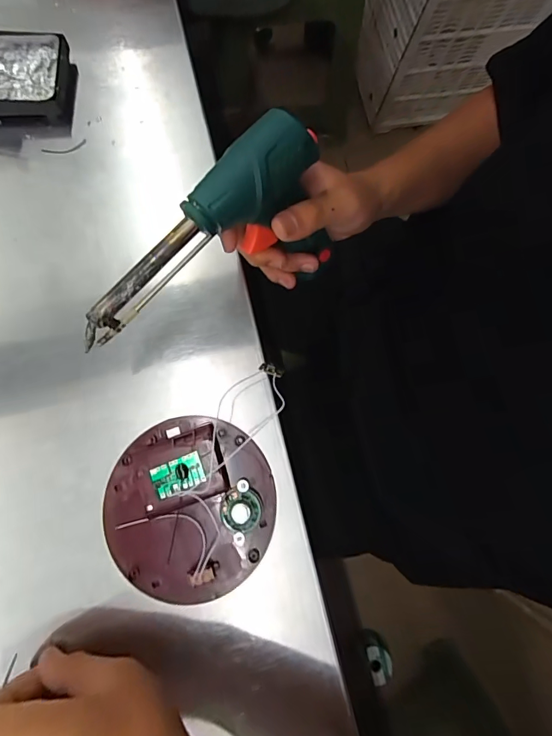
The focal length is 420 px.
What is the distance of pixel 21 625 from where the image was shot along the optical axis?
32.6 cm

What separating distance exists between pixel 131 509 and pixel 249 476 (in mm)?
88

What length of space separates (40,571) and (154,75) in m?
0.425

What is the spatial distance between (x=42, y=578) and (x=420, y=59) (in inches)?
45.49

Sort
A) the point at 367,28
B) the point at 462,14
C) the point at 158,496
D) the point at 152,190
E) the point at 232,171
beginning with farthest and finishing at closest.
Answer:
the point at 367,28, the point at 462,14, the point at 152,190, the point at 158,496, the point at 232,171

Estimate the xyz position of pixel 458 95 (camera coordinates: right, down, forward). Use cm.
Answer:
(48.6, -73.8, 101.6)

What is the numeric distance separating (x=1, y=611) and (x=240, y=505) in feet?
0.590

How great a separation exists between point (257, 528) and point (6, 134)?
1.366ft

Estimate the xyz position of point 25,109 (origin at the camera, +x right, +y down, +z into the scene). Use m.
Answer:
(-0.226, -0.233, 0.326)

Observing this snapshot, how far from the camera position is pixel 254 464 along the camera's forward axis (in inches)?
13.22

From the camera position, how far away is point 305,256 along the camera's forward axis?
30.7 centimetres

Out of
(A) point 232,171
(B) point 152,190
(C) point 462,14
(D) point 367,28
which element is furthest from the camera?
(D) point 367,28

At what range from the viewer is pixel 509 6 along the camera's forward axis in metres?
0.759

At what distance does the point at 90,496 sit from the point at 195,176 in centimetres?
27.7

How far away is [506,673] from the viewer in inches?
36.17

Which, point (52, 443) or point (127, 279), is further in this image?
point (52, 443)

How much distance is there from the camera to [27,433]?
32.6 centimetres

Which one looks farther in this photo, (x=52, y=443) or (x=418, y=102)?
(x=418, y=102)

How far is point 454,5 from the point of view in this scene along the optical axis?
0.737 m

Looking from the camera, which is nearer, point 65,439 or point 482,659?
point 65,439

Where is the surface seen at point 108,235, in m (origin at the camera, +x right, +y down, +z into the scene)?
(-0.152, -0.123, 0.351)

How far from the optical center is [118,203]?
1.136ft

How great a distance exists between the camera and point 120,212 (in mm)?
349
